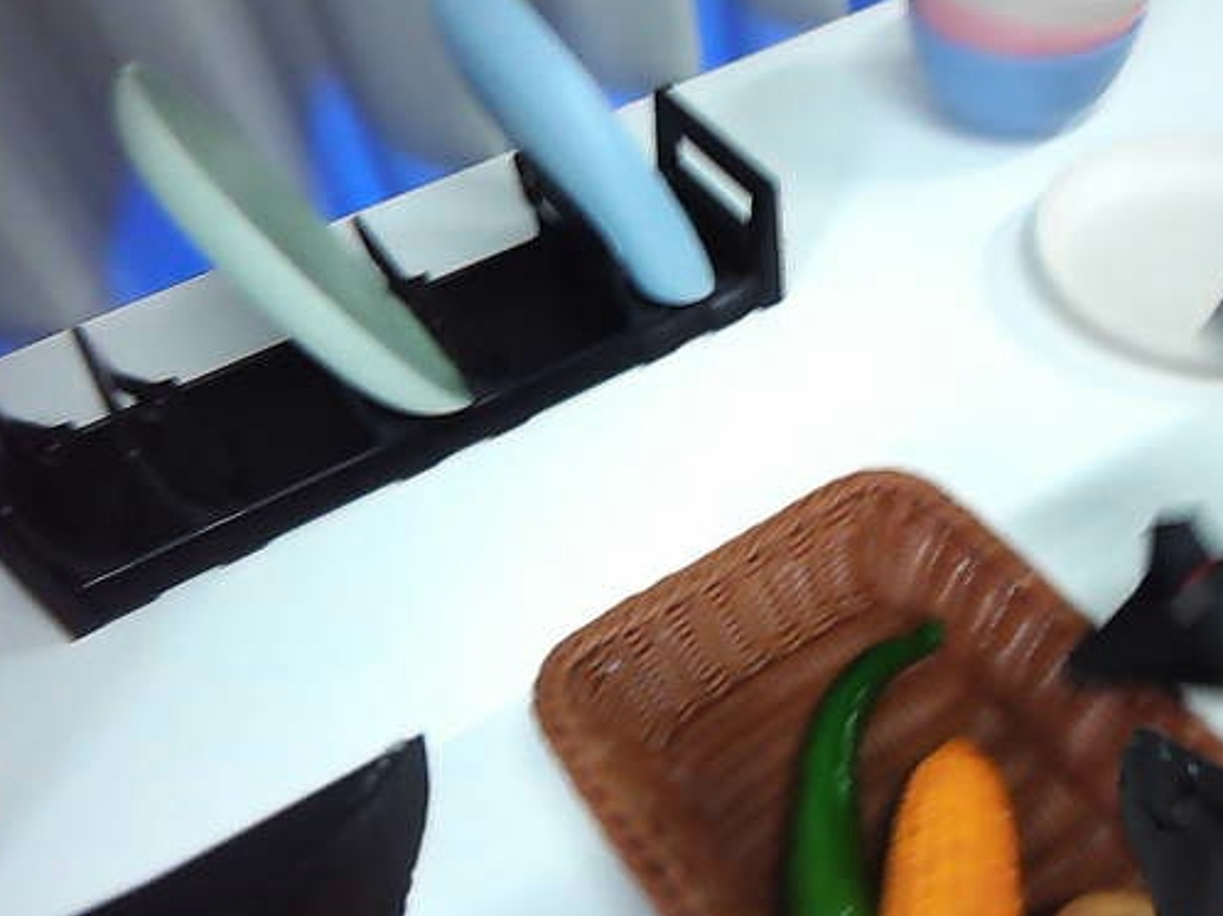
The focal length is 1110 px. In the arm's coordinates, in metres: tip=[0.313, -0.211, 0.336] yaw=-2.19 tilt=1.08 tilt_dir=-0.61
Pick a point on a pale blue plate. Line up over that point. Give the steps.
Pale blue plate: at (575, 126)
Spot straight below the gripper: below the picture
Error right in the picture ~ -0.086 m
Error up in the picture ~ 0.383 m
Picture right, in the arm's axes = (cos(yaw), sin(yaw)) = (cos(-2.19), sin(-2.19)) = (-0.580, -0.814)
Picture up, in the arm's axes = (-sin(yaw), cos(yaw)) = (0.814, -0.580)
Move = error right * picture right + error up * picture up = -0.086 * (-0.580, -0.814) + 0.383 * (0.814, -0.580) = (0.362, -0.152) m
New position = tip + move = (0.313, -0.211) + (0.362, -0.152) = (0.675, -0.363) m
Distance to move = sqrt(0.362**2 + (-0.152)**2) = 0.393 m
Lined up before the move (within 0.02 m)? 0.393 >= 0.02, so no
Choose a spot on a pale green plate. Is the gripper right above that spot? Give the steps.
Pale green plate: at (256, 239)
Spot straight below the gripper: below the picture
Error right in the picture ~ -0.204 m
Error up in the picture ~ 0.312 m
Picture right, in the arm's axes = (cos(yaw), sin(yaw)) = (cos(-2.19), sin(-2.19)) = (-0.580, -0.814)
Picture up, in the arm's axes = (-sin(yaw), cos(yaw)) = (0.814, -0.580)
Move = error right * picture right + error up * picture up = -0.204 * (-0.580, -0.814) + 0.312 * (0.814, -0.580) = (0.372, -0.015) m
New position = tip + move = (0.313, -0.211) + (0.372, -0.015) = (0.685, -0.226) m
Distance to move = sqrt(0.372**2 + (-0.015)**2) = 0.372 m
Lined up (within 0.02 m)? 0.372 >= 0.02, so no
